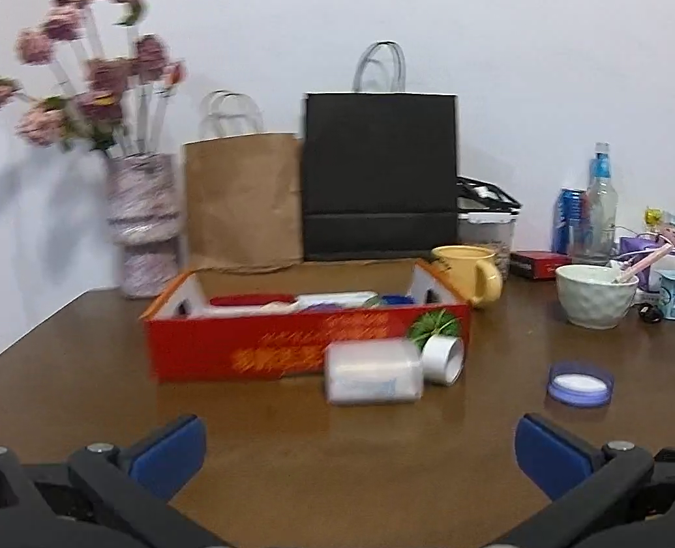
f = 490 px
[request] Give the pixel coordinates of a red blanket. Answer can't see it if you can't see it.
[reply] can't see it
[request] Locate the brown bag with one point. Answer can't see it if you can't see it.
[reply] (241, 209)
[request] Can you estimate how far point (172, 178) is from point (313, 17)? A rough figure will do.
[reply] Approximately 0.38 m.
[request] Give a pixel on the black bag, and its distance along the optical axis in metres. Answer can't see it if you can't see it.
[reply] (378, 176), 0.77 m
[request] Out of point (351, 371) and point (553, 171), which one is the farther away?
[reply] Point (553, 171).
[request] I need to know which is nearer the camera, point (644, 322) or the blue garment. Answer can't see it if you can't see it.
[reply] can't see it
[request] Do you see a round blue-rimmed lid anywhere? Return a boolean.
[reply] True
